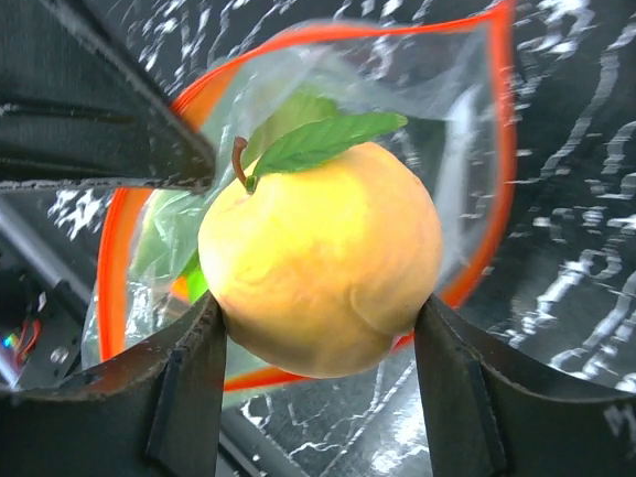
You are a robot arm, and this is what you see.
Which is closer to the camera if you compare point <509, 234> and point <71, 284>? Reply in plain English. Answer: Of point <509, 234> and point <71, 284>, the lower depth value goes to point <509, 234>.
